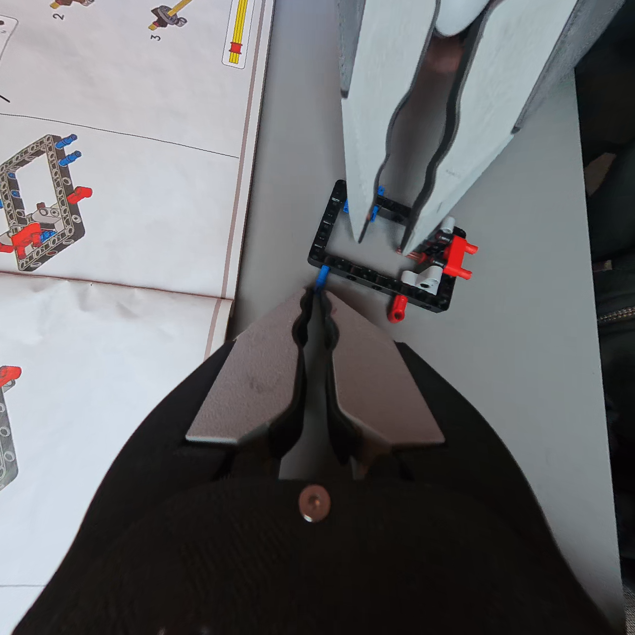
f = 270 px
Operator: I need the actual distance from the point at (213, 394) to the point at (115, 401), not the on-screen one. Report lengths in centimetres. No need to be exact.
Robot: I get 8cm.
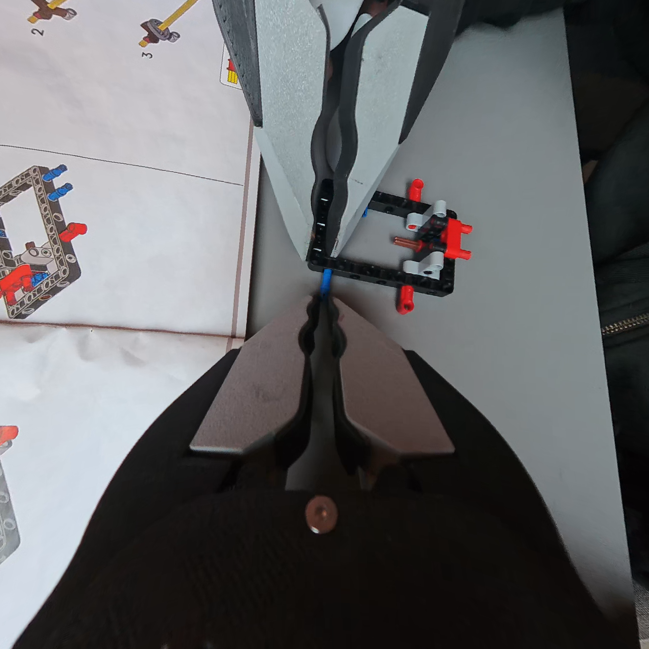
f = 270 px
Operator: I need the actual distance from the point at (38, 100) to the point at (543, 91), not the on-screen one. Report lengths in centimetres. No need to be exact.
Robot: I get 35cm.
